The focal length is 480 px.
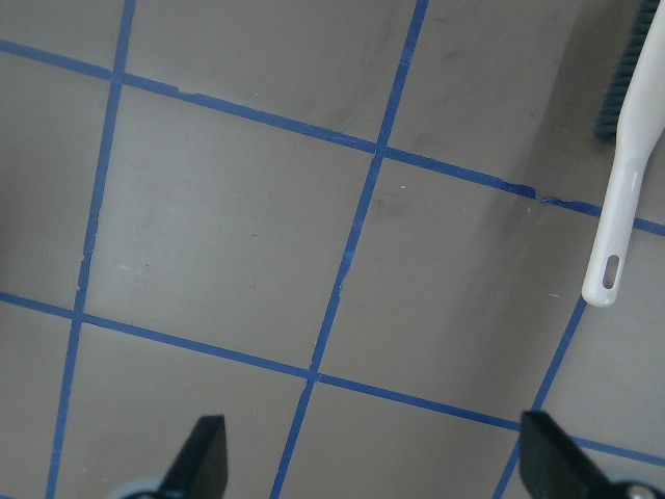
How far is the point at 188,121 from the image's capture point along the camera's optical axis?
1.444ft

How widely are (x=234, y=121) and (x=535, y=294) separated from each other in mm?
337

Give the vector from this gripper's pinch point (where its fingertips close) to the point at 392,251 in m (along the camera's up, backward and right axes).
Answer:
(0.056, -0.309, 0.042)

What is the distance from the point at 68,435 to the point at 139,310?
0.568 ft

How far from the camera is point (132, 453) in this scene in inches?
20.71

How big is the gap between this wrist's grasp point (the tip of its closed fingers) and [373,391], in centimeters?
36.0

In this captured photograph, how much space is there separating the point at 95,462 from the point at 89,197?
0.30 m

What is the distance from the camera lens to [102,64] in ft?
1.41

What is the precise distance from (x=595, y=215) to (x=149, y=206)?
1.403 feet

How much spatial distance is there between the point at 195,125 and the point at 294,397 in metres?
0.29

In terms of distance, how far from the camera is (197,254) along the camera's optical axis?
0.47m

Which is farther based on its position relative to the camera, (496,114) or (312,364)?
(312,364)

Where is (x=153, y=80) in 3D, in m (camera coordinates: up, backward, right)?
(0.149, -0.432, -0.167)

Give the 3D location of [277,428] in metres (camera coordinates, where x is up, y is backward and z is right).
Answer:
(-0.196, -0.517, -0.065)

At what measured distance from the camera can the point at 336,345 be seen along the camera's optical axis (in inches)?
19.42

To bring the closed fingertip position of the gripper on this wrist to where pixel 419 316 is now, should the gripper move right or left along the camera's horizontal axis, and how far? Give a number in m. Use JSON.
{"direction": "right", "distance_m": 0.071}

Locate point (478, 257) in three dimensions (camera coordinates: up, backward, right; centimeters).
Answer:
(-1.1, -47.0, 13.7)

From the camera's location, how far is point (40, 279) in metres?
0.48

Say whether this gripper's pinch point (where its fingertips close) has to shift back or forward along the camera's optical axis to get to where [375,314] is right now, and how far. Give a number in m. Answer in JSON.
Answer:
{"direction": "forward", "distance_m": 0.325}

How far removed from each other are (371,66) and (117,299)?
335mm

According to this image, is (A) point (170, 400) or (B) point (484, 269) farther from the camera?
(A) point (170, 400)

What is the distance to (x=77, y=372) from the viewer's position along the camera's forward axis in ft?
1.65

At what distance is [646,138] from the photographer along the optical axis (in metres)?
0.39

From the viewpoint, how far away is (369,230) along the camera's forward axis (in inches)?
18.27

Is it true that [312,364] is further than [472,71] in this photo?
Yes
